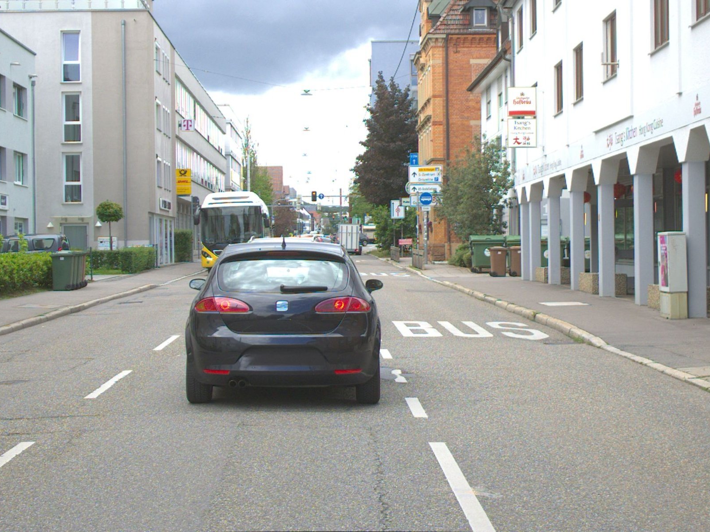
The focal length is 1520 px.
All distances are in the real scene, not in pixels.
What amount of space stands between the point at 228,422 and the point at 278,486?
10.4 feet

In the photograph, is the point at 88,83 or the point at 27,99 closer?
the point at 27,99

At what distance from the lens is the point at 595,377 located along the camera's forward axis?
53.9 feet

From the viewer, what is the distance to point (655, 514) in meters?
8.41

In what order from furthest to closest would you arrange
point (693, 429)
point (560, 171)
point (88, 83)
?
point (88, 83)
point (560, 171)
point (693, 429)

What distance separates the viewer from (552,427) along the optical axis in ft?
39.8

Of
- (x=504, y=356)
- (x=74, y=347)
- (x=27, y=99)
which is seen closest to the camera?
(x=504, y=356)

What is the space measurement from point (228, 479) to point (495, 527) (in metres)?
2.10

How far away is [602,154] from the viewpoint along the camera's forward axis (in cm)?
3482

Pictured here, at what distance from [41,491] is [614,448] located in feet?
13.8

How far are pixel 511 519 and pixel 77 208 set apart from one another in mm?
62920

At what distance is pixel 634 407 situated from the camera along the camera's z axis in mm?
13608

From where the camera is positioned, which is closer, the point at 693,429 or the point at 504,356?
the point at 693,429

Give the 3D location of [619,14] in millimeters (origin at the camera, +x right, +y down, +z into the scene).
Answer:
(5536, -5220, 31860)

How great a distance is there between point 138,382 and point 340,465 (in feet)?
19.6

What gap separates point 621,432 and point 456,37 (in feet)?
221

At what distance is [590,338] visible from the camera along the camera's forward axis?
2240cm

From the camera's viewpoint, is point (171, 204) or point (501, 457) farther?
point (171, 204)

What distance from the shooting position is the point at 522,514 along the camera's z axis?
332 inches

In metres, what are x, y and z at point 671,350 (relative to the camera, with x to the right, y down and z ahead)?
(4.09, 1.08, 19.72)

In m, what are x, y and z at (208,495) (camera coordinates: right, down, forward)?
(-0.84, 1.32, 8.75)

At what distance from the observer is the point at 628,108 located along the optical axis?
3103cm

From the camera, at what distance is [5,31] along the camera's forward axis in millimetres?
56388
